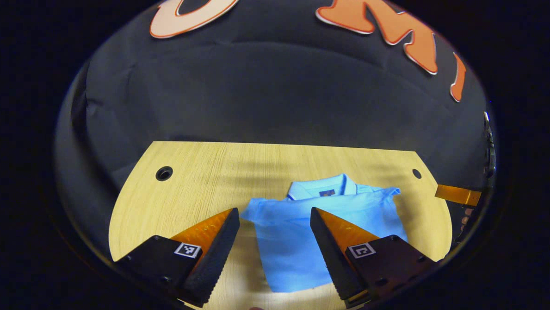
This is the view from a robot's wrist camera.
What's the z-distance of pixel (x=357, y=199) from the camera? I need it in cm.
30.5
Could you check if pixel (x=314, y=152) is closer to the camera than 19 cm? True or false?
False.
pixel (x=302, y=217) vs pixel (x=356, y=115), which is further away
pixel (x=356, y=115)
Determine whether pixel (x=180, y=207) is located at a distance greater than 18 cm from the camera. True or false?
True.
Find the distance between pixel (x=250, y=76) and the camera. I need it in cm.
27.9
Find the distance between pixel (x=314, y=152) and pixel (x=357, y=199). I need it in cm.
20.6
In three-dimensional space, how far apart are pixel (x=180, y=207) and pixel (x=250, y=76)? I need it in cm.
36.3
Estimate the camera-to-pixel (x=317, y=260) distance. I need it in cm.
19.2
